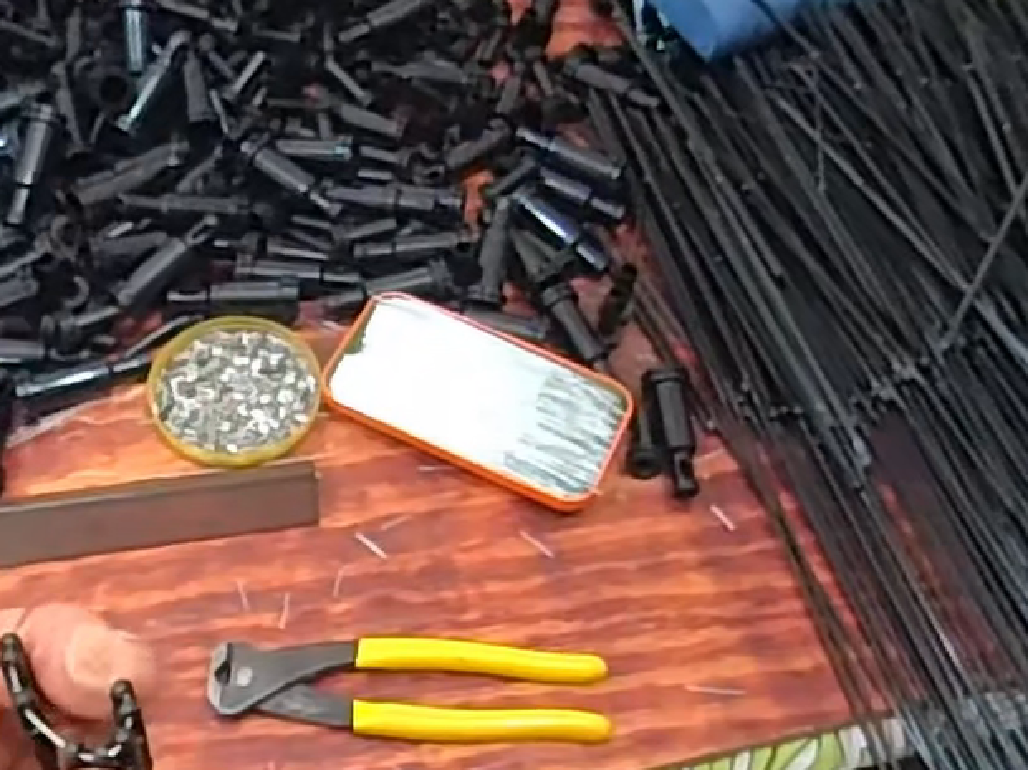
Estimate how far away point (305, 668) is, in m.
0.464
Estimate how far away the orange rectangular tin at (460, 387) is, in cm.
55.4
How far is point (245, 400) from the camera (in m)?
0.557
